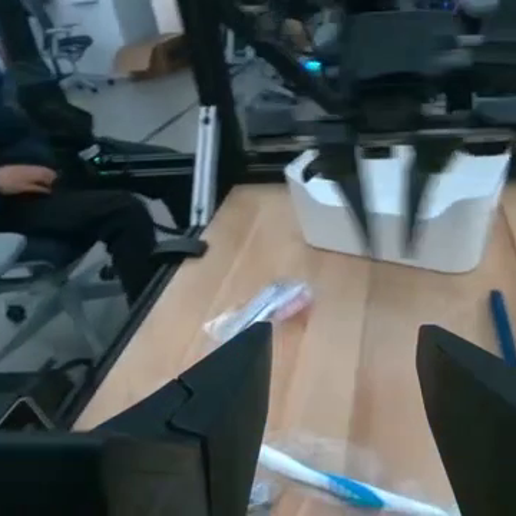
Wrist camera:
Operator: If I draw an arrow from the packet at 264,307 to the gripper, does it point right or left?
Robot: right
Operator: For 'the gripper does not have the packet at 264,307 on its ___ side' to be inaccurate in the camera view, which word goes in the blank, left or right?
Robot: left
